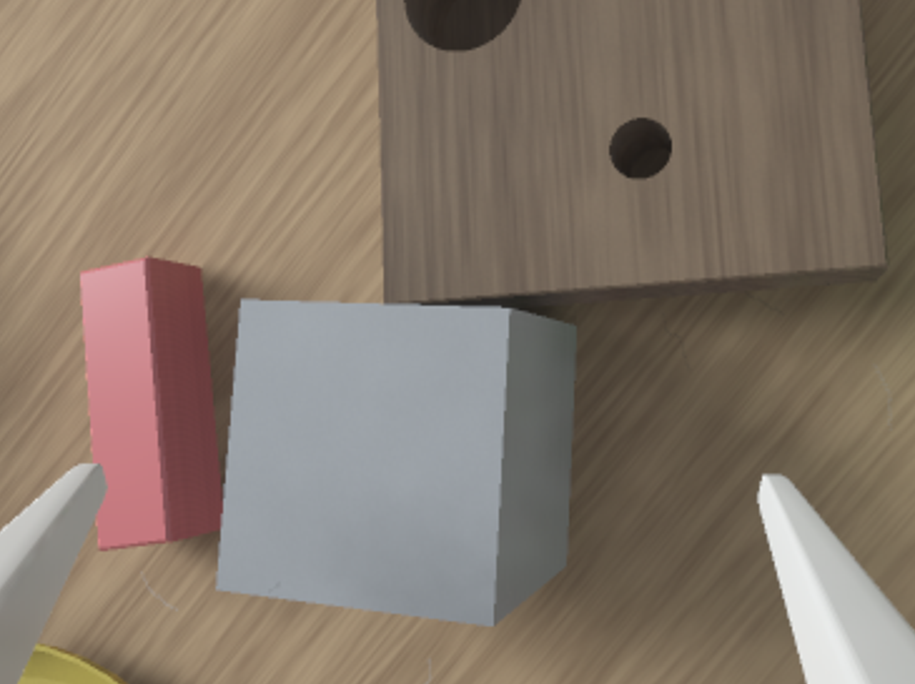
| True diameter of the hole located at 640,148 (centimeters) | 1.2 |
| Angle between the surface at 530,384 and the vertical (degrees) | 0 |
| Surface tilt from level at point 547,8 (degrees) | 0 |
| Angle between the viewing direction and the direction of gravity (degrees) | 20 |
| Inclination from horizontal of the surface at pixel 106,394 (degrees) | 0 |
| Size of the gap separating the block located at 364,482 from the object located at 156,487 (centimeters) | 3.2 |
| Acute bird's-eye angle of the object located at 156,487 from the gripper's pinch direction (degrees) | 80 |
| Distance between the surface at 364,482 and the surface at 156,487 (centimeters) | 7.0 |
